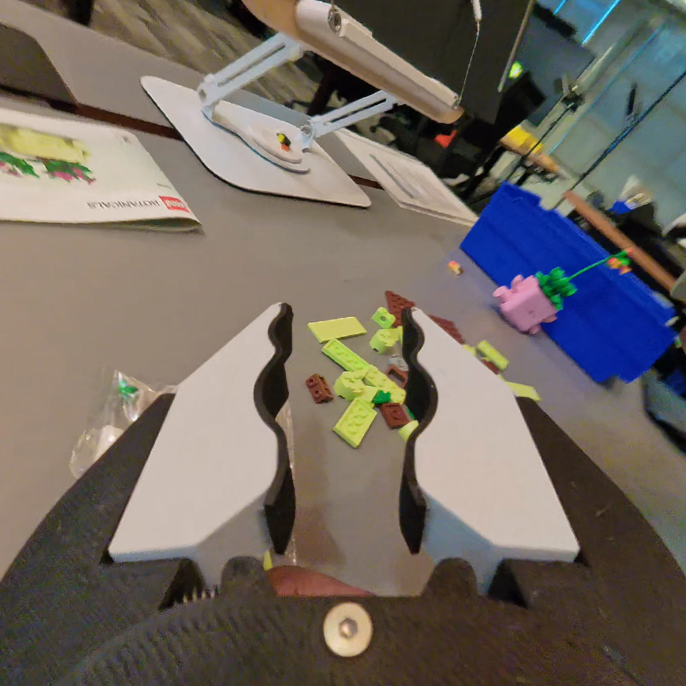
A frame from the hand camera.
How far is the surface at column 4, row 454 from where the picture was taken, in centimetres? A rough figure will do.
about 14 cm
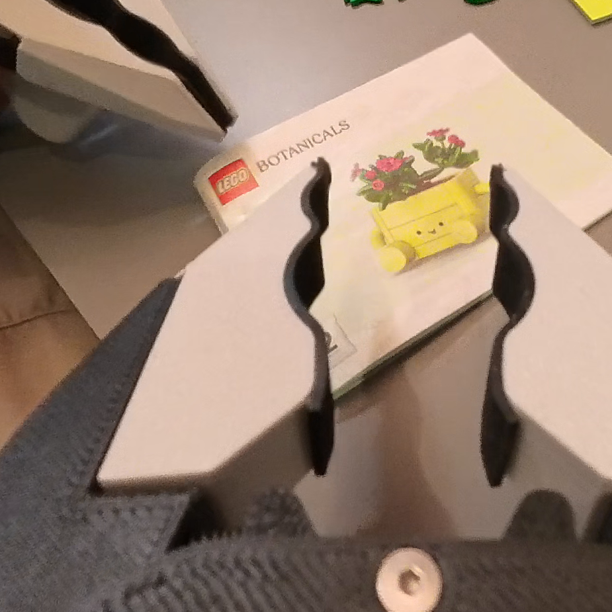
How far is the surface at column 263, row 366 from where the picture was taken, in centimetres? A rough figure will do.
about 8 cm
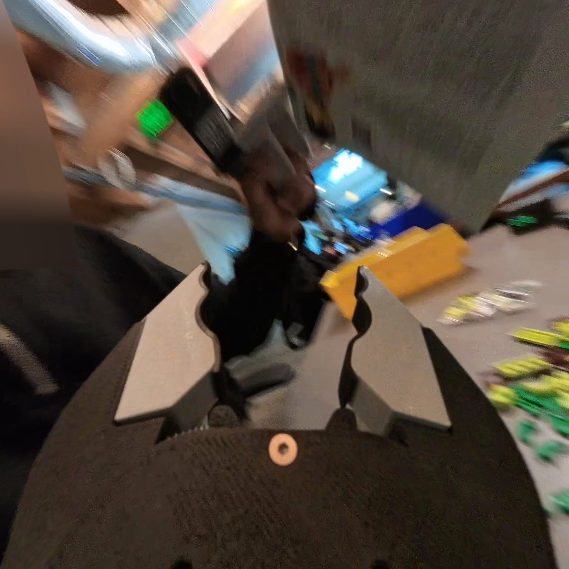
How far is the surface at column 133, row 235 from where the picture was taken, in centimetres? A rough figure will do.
about 376 cm
